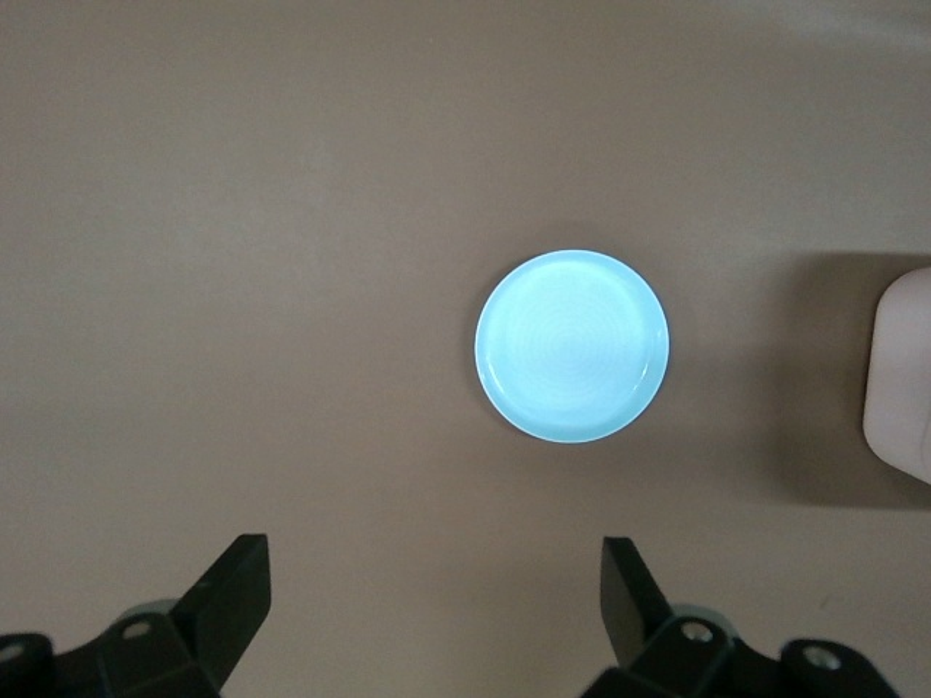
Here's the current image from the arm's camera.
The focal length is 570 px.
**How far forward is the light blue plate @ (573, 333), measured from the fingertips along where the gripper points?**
39.4 centimeters

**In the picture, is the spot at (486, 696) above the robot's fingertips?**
no

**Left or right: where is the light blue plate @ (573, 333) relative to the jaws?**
right

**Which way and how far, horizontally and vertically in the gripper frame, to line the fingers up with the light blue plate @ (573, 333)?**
right 11.1 centimeters, up 4.9 centimeters

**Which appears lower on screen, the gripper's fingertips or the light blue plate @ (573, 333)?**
the gripper's fingertips

